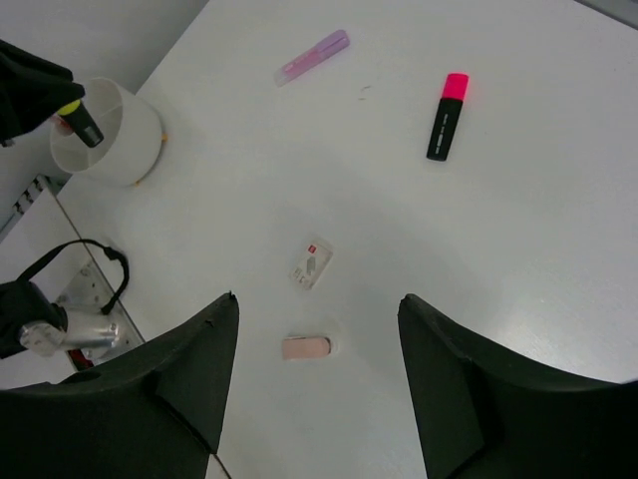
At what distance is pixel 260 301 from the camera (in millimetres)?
519

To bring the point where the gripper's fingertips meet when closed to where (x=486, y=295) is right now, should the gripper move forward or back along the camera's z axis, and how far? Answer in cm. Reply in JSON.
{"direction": "forward", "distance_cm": 27.3}

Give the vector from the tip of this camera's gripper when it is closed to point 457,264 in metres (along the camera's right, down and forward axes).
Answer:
(0.149, 0.001, 0.289)

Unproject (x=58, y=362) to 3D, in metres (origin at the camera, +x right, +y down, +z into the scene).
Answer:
(-0.434, 0.192, 0.628)

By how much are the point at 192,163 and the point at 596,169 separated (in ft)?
1.734

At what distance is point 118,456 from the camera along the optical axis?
0.203ft

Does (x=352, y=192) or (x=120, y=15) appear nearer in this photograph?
(x=352, y=192)

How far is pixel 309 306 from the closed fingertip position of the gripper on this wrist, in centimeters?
34.9

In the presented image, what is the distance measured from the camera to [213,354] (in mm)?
112

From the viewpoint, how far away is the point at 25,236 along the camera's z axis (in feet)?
2.339

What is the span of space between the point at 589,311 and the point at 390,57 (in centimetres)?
38.2

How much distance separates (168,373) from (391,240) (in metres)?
0.406

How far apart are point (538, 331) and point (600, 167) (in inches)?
7.20

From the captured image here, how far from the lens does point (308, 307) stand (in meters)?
0.493

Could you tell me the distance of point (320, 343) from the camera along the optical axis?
0.441 meters

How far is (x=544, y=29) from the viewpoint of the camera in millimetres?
449

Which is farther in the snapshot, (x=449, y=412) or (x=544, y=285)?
(x=544, y=285)

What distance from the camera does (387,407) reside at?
438 millimetres

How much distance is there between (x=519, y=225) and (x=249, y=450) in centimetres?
41.9

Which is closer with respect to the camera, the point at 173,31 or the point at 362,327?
the point at 362,327

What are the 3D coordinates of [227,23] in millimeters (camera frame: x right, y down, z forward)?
(-160, -358, 630)

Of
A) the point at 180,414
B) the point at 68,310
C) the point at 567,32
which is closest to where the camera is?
the point at 180,414

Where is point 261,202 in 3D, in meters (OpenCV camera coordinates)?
(-0.090, -0.059, 0.545)

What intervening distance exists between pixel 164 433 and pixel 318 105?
0.517 m

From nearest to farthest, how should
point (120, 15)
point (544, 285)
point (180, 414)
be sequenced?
point (180, 414) < point (544, 285) < point (120, 15)

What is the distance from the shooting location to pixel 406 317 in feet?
0.448

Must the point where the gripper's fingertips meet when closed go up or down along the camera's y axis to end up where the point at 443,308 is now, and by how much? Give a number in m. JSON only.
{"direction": "down", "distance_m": 0.050}
